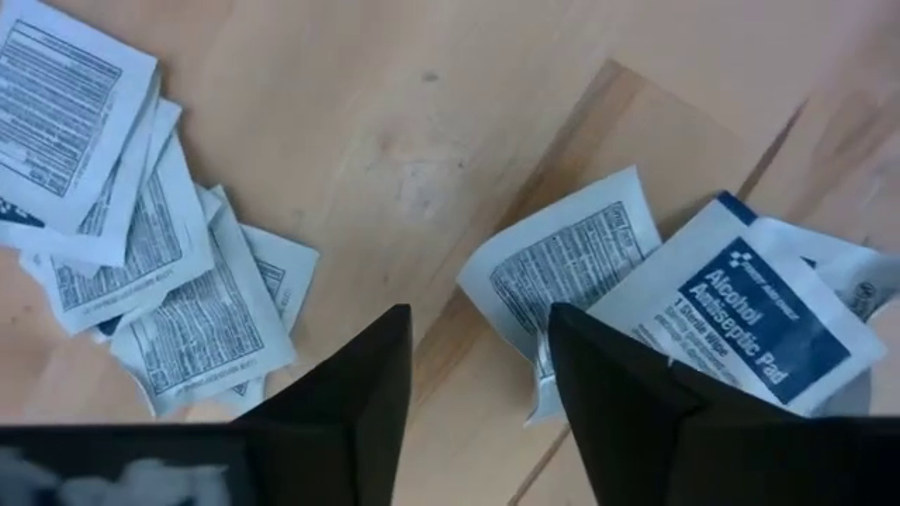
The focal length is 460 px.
- How far from the camera would you say the wipe packet at (726,302) is? In cm, please. Digits only.
= 10.7
- How big a vertical shift, in the gripper frame, aims the gripper at the wipe packet at (726,302)? In cm, please. Digits only. Use signs: + is up.
= +0.7
- What lateral offset do the fingertips have to make up to be aligned with the wipe packet at (726,302)? In cm, please. Digits only. Positive means right.
= +5.5
